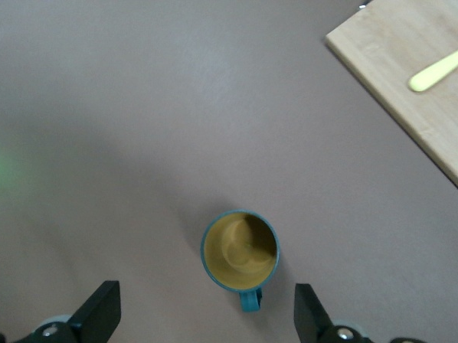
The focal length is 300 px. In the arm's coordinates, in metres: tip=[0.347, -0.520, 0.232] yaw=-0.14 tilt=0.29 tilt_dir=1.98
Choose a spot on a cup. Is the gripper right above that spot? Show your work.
Cup: at (240, 253)
Going straight down, the gripper lands at: (247, 261)
Error right in the image ≈ -0.009 m
Error up in the image ≈ 0.012 m
Image right, in the arm's axes = (cos(yaw), sin(yaw)) = (cos(-0.14), sin(-0.14)) = (0.990, -0.140)
Image up, in the arm's axes = (-sin(yaw), cos(yaw)) = (0.140, 0.990)
Move = error right × image right + error up × image up = -0.009 × (0.990, -0.140) + 0.012 × (0.140, 0.990) = (-0.007, 0.013) m
Goal = tip + move = (0.347, -0.520) + (-0.007, 0.013) = (0.340, -0.507) m
Distance to move = √((-0.007)² + 0.013²) = 0.015 m
Lined up (within 0.02 m)? 0.015 < 0.02, so yes
